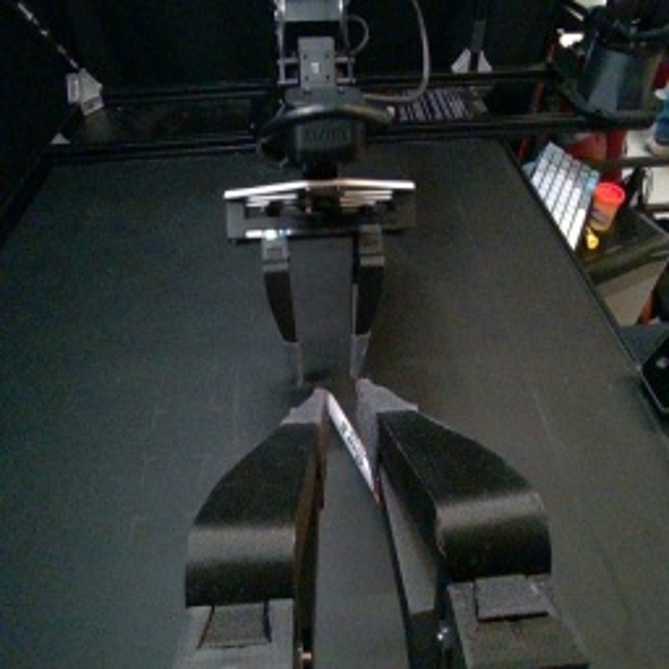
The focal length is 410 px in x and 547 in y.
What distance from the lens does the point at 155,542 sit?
0.304 m

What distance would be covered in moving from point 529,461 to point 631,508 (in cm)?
7.8

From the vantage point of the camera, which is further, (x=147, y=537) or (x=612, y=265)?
(x=612, y=265)

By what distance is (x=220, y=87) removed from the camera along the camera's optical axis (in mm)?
778

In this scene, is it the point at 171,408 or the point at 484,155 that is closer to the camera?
the point at 171,408

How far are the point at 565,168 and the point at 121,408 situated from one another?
2.936 feet

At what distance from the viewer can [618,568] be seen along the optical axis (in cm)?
29.7

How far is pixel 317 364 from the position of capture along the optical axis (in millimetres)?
398

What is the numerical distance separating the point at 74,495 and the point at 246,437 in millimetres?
141

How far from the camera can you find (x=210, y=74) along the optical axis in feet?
2.719

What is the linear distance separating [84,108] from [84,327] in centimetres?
49.0

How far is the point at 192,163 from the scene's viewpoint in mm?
617

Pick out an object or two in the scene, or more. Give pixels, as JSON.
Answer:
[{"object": "pen", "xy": [351, 442]}]

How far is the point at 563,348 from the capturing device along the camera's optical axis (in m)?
0.412

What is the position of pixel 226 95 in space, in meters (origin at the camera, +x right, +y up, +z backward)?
(-0.203, 0.345, -0.767)

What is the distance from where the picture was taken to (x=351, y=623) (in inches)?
10.99

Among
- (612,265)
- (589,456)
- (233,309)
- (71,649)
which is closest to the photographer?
(71,649)

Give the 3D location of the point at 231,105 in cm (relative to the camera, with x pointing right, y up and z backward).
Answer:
(-18.9, 32.2, -75.0)
